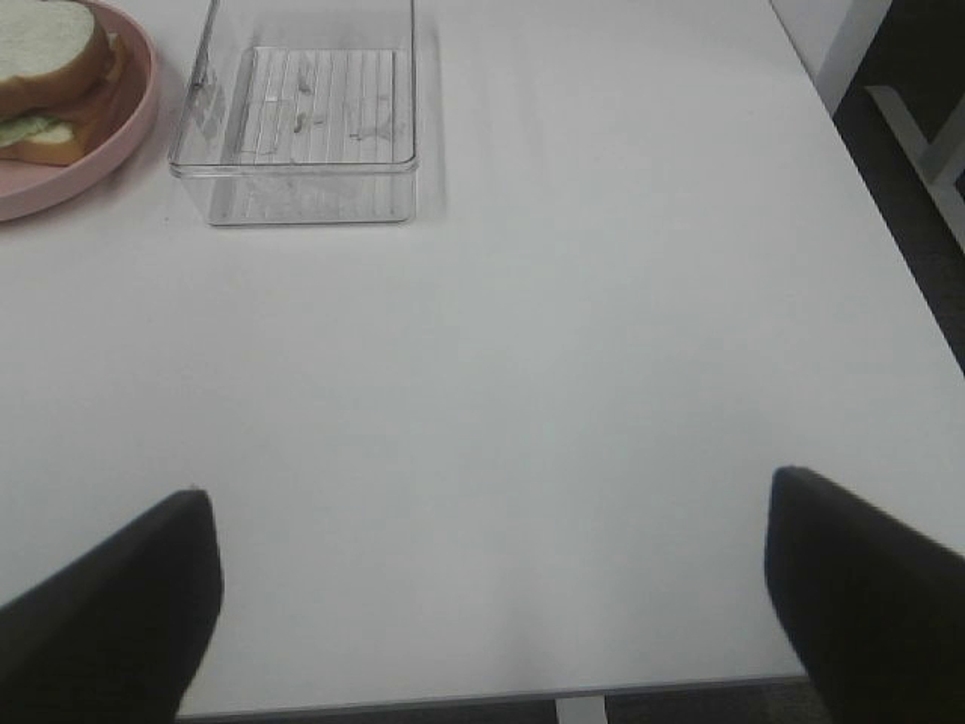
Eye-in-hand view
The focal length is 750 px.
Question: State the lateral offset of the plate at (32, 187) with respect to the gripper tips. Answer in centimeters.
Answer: left by 24.2cm

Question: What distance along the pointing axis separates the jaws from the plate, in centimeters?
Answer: 32.7cm

